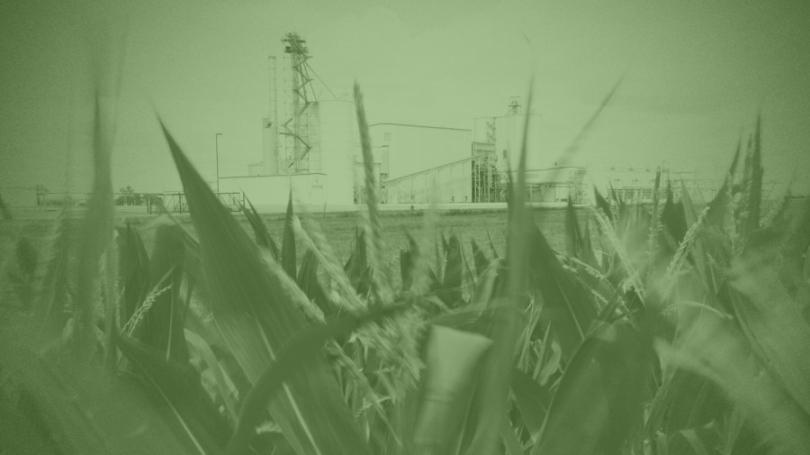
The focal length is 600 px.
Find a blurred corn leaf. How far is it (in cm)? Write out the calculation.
Pixel: (93, 240)
Edges: (82, 360), (98, 95)
Apparent size = sqrt((98 - 82)^2 + (360 - 95)^2) = 265 px
Physical size: about 45.0 cm
Distance from the camera = focal length * physical size / apparent size = 600 * 45.0 / 265 = 101.9 cm
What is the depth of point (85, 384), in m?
1.063
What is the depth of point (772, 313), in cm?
142.7
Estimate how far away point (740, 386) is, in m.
1.411
